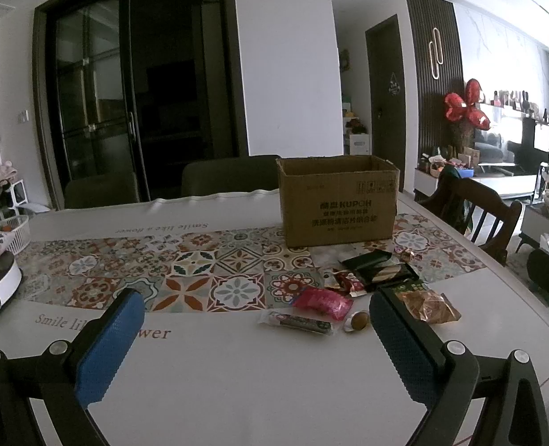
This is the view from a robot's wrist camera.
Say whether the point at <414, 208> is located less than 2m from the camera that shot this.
Yes.

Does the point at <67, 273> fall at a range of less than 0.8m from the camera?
Yes.

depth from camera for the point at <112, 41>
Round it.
1.3m.

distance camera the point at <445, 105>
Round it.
2.3m.

